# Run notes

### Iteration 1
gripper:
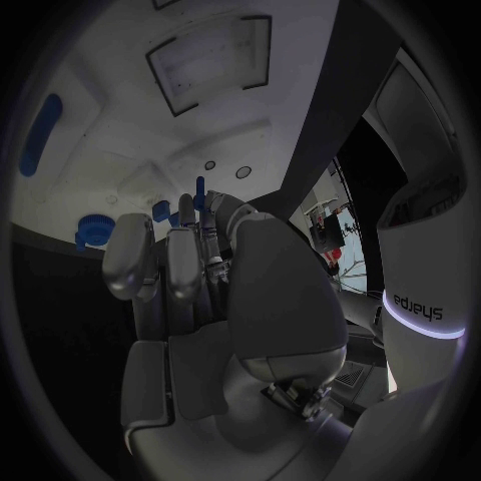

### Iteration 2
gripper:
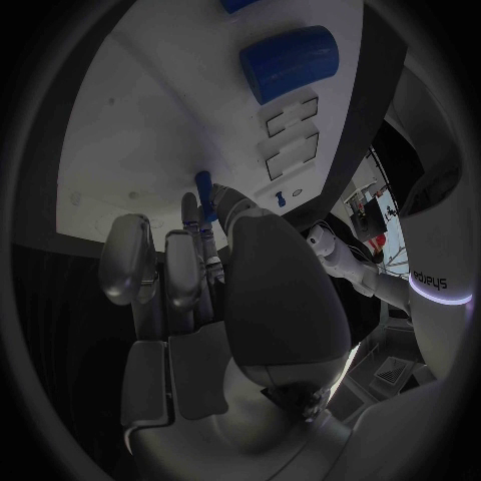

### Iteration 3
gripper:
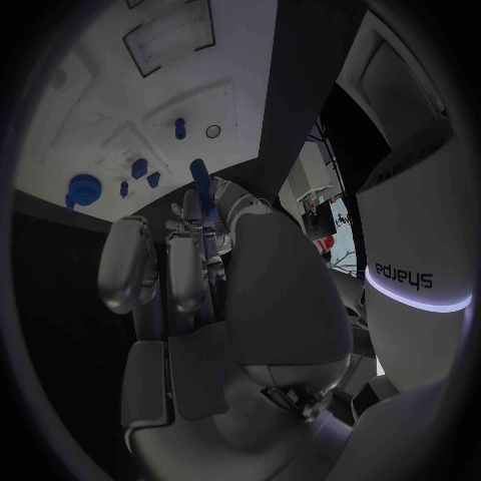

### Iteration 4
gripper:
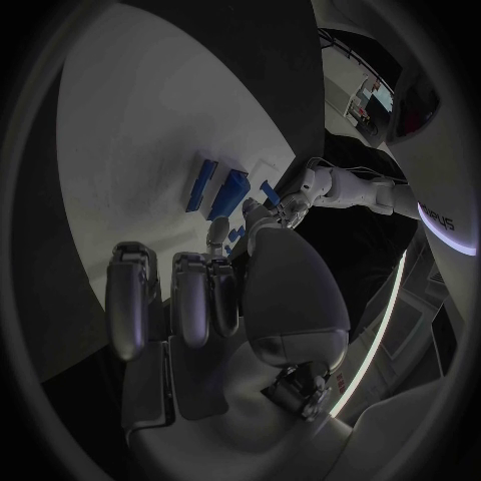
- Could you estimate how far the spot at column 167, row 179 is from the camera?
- The camera is 11.1 cm from the spot at column 167, row 179.
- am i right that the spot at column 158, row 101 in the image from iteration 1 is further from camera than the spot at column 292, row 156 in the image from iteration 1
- no
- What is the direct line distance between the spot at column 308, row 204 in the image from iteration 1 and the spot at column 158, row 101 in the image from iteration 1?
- About 177.1 cm, straight-line.
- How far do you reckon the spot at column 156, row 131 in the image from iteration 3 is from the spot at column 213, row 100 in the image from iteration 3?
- approx 7.9 cm
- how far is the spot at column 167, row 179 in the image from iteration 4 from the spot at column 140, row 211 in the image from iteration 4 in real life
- That's roughly 3.7 cm.
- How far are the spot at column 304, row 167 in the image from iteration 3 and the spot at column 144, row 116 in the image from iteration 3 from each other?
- Around 171.6 cm.
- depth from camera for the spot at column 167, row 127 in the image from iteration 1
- About 9.1 cm from the camera.
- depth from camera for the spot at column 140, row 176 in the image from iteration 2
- I'd say 9.7 cm.
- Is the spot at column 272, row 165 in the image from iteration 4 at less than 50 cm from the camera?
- yes
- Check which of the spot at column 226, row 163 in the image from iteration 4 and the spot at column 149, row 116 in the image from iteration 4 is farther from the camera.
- The spot at column 226, row 163 in the image from iteration 4 is further away.
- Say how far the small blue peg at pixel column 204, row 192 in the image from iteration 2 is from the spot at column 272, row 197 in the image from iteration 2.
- Just about 15.1 cm.
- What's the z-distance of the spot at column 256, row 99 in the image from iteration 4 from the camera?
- Somewhere near 11.5 cm.
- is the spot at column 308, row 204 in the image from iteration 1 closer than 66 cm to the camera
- no
